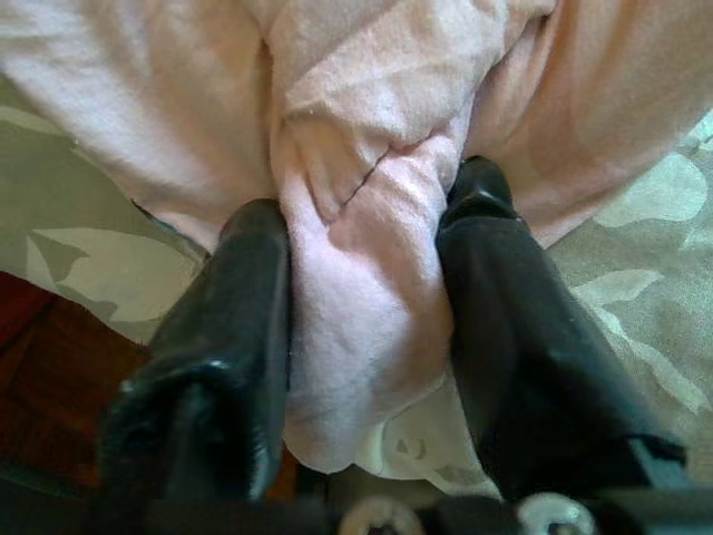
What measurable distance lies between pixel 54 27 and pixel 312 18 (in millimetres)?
52

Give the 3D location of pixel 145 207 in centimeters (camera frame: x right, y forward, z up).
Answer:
(-4.6, 9.9, 1.2)

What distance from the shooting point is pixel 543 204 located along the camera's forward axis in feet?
0.314

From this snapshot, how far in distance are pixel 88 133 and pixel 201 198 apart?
0.024 metres

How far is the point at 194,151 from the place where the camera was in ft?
0.297

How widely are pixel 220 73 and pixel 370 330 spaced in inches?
2.15

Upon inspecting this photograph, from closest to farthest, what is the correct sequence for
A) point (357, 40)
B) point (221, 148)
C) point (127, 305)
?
point (357, 40)
point (221, 148)
point (127, 305)

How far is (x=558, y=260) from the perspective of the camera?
9.8 centimetres

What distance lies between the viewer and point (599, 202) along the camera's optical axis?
3.78 inches

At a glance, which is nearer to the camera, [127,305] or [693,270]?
[693,270]

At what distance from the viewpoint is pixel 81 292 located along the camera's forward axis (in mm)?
128

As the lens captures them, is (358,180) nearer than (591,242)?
Yes

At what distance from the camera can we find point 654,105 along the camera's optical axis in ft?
0.258

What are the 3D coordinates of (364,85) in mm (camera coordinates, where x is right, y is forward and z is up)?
(2, 70, 28)

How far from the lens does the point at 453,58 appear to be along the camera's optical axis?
0.071 m

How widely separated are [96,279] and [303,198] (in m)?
0.079

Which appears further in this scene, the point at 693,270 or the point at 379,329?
the point at 693,270

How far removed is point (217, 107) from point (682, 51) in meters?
0.081

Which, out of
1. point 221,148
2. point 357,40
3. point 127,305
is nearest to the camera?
point 357,40

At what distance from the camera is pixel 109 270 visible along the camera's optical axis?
0.120m

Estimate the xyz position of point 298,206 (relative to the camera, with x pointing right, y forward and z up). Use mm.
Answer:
(-10, 79, 10)

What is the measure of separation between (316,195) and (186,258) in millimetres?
44

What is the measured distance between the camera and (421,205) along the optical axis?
2.88 inches
